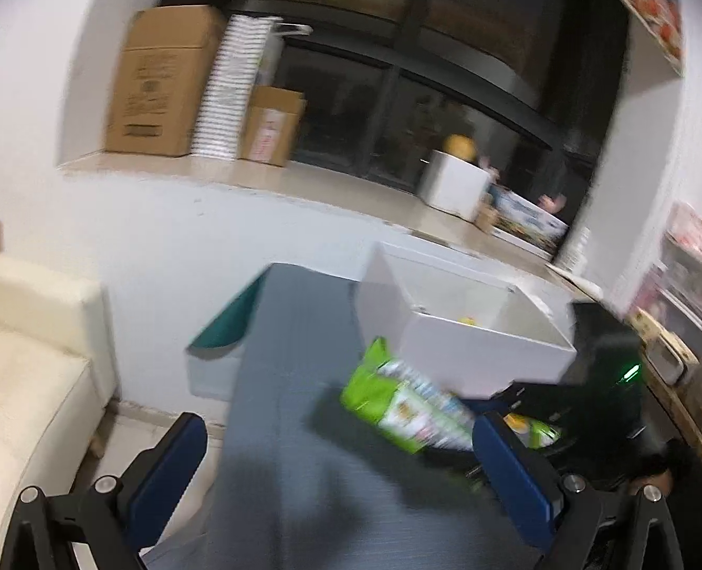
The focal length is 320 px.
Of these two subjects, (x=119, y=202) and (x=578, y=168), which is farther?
(x=578, y=168)

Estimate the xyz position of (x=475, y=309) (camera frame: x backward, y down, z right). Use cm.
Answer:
(-56.4, 4.1, 23.0)

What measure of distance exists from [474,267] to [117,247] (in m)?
0.746

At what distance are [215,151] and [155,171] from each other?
238 millimetres

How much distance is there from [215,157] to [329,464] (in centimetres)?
74.7

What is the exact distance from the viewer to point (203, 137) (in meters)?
0.690

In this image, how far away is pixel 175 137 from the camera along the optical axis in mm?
615

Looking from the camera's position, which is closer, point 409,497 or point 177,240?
point 409,497

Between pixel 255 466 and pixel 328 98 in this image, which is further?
pixel 328 98

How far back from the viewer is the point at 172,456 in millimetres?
75

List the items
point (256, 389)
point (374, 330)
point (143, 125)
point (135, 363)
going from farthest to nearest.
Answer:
point (135, 363) > point (143, 125) > point (374, 330) > point (256, 389)

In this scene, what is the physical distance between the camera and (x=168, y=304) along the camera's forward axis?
0.609m

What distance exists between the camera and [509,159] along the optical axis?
1083 mm

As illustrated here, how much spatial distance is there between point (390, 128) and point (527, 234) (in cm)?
57.8

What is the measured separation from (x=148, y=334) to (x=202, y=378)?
0.172 metres

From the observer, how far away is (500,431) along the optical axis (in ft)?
0.296

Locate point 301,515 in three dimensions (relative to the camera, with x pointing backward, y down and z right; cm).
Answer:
(-20.5, 18.0, -3.9)

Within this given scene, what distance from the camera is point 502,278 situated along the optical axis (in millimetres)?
663

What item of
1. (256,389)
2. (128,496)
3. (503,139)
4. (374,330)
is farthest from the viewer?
(503,139)

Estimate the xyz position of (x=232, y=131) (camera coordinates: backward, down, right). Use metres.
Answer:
(-0.699, -0.388, -0.286)

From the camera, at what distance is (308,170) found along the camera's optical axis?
0.875m

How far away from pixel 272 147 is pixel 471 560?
903 millimetres

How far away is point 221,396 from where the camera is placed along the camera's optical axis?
73.5cm
